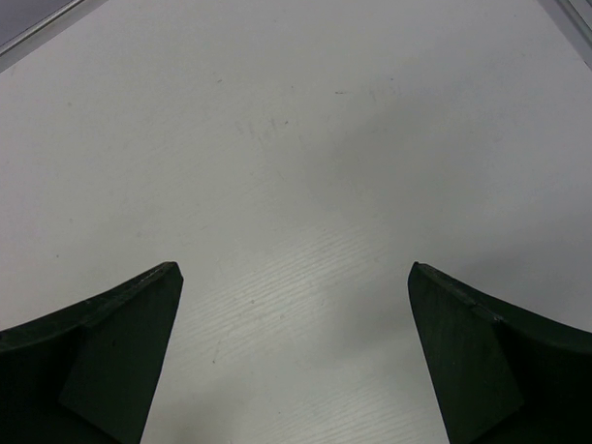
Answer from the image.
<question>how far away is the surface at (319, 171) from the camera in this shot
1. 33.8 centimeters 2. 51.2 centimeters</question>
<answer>1.</answer>
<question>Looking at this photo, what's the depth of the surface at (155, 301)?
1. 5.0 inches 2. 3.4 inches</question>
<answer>1.</answer>
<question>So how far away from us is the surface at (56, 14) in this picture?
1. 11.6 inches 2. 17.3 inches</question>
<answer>2.</answer>
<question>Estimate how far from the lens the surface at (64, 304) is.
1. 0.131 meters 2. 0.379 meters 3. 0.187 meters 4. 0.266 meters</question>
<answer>2.</answer>
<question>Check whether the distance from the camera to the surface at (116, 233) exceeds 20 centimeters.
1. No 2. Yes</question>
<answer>2.</answer>
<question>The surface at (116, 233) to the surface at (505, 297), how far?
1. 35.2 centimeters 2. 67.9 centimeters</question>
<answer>1.</answer>
